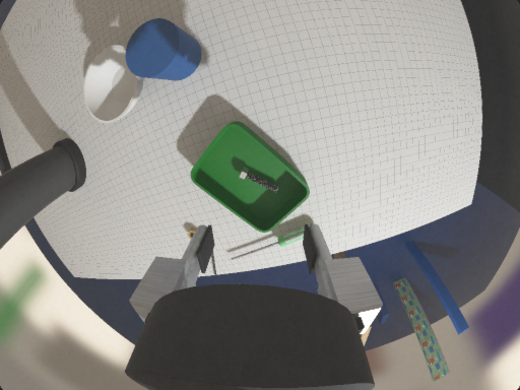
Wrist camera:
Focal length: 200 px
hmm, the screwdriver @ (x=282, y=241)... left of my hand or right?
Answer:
right
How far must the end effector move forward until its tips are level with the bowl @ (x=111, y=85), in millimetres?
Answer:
101mm
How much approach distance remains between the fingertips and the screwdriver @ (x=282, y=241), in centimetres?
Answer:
10.1cm
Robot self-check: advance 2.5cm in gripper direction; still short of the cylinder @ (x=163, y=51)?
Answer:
yes
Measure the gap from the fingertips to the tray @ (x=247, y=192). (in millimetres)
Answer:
111mm
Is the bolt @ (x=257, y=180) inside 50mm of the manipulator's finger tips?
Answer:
no
